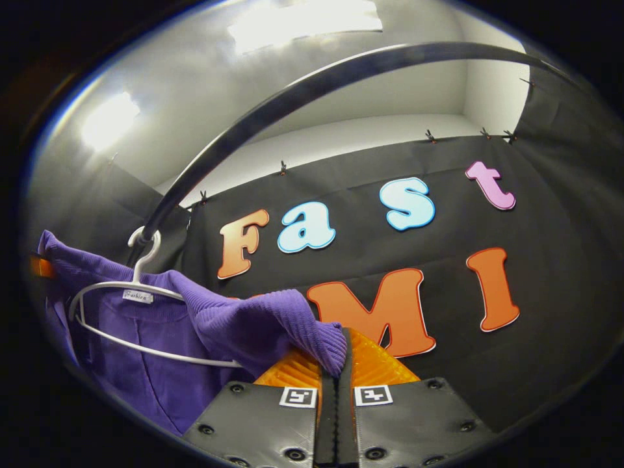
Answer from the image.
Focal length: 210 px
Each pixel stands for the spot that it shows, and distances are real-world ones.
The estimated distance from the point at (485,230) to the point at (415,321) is 48.3 centimeters.
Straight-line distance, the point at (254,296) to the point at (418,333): 68.5 centimeters.
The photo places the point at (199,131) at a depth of 186.9 centimeters.
